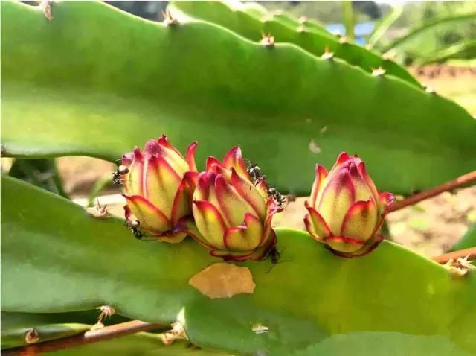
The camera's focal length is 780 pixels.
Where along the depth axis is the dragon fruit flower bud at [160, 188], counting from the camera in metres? 0.234 m from the camera.
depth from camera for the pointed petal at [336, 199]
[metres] I'd estimate 0.233 m.
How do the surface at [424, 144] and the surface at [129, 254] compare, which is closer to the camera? Closer: the surface at [129, 254]
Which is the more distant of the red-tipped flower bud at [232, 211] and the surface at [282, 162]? The surface at [282, 162] is further away.
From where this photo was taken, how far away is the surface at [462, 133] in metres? Depth: 0.333 m.
